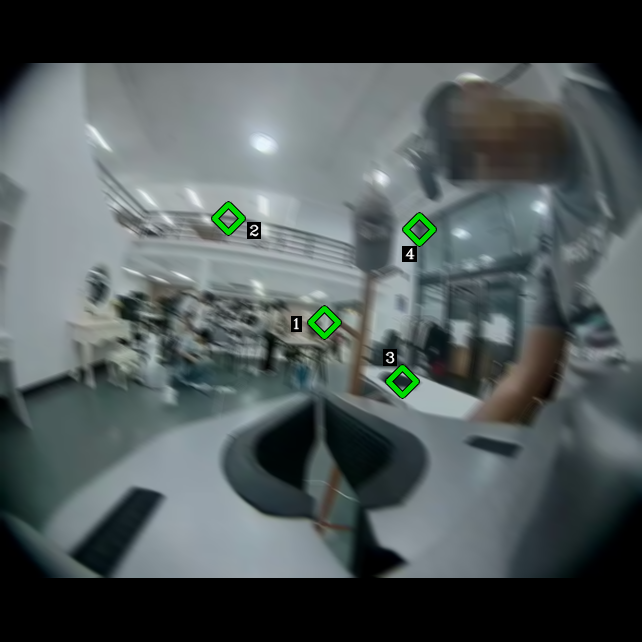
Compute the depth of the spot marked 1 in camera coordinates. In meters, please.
6.71
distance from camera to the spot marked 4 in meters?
3.83
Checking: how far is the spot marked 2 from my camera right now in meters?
3.36
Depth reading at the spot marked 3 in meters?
1.12
